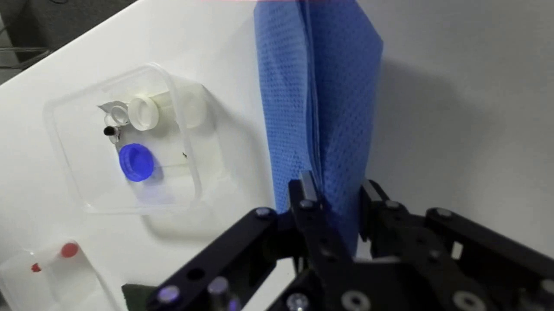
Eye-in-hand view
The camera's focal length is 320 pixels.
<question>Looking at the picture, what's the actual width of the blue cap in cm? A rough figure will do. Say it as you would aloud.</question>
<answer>three centimetres</answer>
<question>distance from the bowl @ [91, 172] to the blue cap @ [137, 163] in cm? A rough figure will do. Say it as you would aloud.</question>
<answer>ten centimetres</answer>
